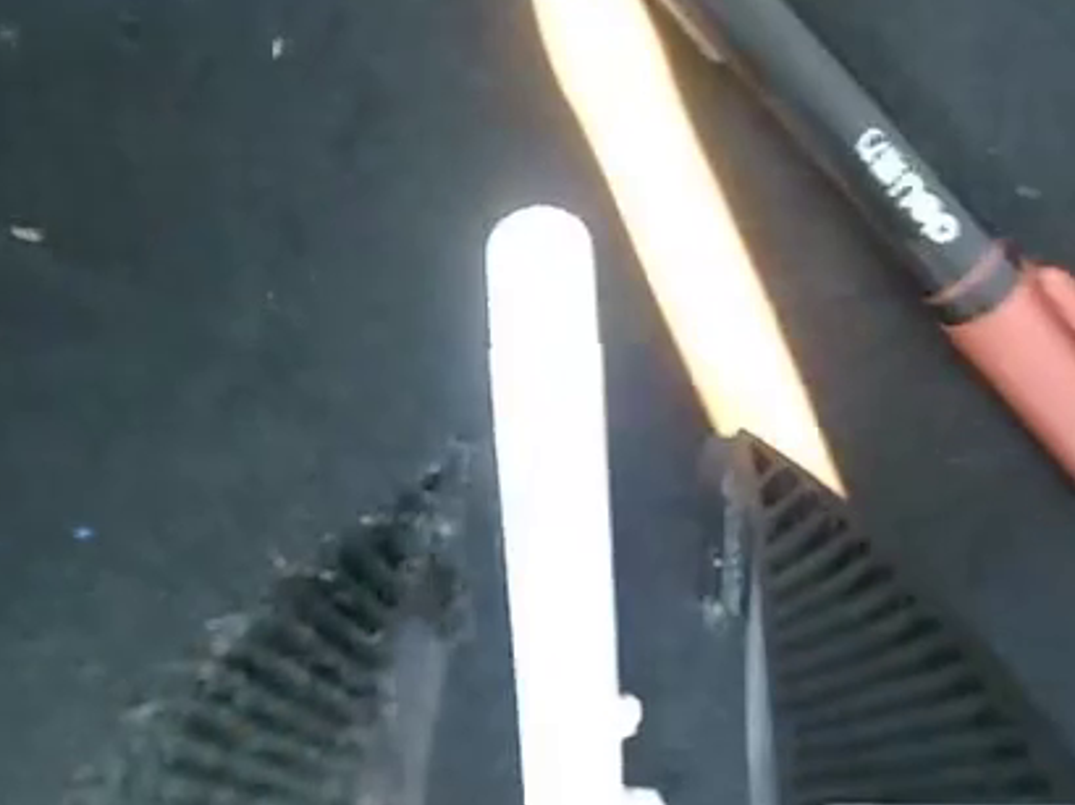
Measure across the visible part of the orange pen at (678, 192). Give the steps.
Physical size ≈ 1.2 cm
Edge pixels: (620, 217), (717, 176)
Apparent size = √((717 − 620)² + (217 − 176)²) = 105 px
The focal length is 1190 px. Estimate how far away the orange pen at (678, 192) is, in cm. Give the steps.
Distance = focal length × physical size / apparent size = 1190 × 1.2 / 105 = 13.6 cm
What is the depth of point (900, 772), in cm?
8.8
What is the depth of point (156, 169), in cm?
13.0
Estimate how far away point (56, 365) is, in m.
0.135
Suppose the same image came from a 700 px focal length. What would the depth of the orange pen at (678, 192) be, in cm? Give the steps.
Distance = focal length × physical size / apparent size = 700 × 1.2 / 105 = 8.0 cm
